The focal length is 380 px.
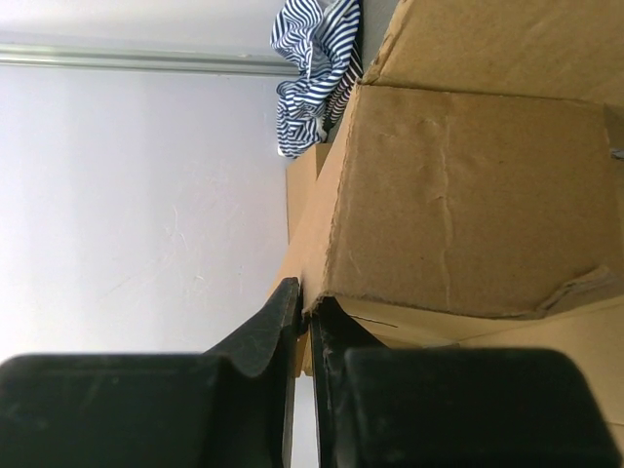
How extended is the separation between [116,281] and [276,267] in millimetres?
323

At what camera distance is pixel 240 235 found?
0.81 m

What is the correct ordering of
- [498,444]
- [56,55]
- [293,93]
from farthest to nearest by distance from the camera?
1. [56,55]
2. [293,93]
3. [498,444]

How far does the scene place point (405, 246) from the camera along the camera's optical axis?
0.10 m

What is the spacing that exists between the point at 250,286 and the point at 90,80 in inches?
20.19

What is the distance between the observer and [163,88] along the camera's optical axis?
0.77m

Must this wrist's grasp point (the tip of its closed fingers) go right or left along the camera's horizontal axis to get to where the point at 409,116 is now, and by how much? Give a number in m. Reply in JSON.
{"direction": "right", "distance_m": 0.032}

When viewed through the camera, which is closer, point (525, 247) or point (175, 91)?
point (525, 247)

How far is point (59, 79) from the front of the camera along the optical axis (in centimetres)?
72.1

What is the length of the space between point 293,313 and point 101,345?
30.94 inches

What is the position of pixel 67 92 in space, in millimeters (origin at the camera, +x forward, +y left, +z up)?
(725, 458, 280)

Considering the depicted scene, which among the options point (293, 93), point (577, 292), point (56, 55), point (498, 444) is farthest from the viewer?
point (56, 55)

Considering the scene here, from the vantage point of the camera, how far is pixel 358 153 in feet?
0.35

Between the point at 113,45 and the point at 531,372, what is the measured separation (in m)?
0.86

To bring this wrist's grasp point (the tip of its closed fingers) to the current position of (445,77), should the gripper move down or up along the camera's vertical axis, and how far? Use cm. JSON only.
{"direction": "up", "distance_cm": 6.5}

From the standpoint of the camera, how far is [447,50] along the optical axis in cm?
10.5

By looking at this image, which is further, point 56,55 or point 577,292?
point 56,55

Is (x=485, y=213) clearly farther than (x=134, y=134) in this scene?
No

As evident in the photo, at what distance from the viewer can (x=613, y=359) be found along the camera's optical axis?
20.8cm

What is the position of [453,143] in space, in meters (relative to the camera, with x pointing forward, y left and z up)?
(0.108, -0.042, 0.027)

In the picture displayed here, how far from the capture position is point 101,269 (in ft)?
2.46

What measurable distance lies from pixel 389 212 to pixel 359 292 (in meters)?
0.02

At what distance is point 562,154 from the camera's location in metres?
0.11

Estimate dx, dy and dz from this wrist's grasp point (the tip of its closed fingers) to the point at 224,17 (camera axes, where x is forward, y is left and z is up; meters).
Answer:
(0.487, 0.135, 0.389)

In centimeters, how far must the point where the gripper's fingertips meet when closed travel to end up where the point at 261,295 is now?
69.4

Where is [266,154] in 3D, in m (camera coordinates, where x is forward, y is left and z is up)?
(0.822, 0.086, 0.180)

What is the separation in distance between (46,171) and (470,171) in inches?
32.56
